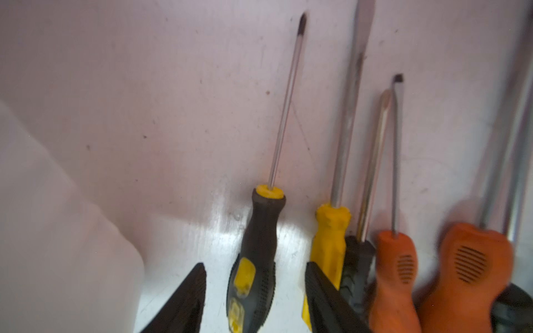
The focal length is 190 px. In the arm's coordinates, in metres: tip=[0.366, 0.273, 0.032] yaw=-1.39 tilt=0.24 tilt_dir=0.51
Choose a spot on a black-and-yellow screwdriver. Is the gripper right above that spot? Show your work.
Black-and-yellow screwdriver: at (258, 253)
Where the gripper would land: (260, 272)
Offset right in the picture: about -0.002 m
Offset up in the picture: about 0.012 m
Picture right, in the arm's axes = (cos(yaw), sin(yaw)) = (cos(-1.39), sin(-1.39)) = (0.180, -0.984)
Picture up, in the arm's axes = (-sin(yaw), cos(yaw)) = (0.984, 0.180)
Move = offset right * picture right + offset up * picture up = -0.002 * (0.180, -0.984) + 0.012 * (0.984, 0.180) = (0.011, 0.004) m
Goal = tip + move = (0.366, 0.273) + (0.011, 0.004) = (0.377, 0.277) m
Distance to move = sqrt(0.011^2 + 0.004^2) = 0.012 m
Lined up (within 0.02 m)? 0.012 < 0.02, so yes
